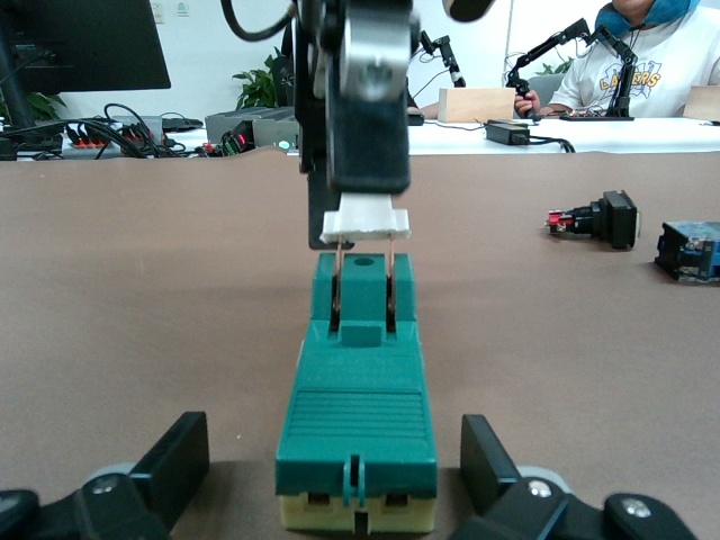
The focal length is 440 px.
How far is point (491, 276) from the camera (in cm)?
28.6
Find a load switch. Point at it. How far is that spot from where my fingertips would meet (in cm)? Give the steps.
Where the fingertips would meet: pixel (336, 439), depth ≈ 16.4 cm
Load switch: pixel (356, 416), depth ≈ 12.8 cm
Forward = object depth - fingertip depth = 12.8 - 16.4 = -3.6 cm
Right of the fingertips ≈ 0.8 cm
Down from the fingertips ≈ -2.0 cm
Straight-line distance = √(forward² + right² + down²) = √((-3.6)² + 0.8² + (-2.0)²) = 4.2 cm
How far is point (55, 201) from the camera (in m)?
0.47
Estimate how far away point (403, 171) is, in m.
0.17
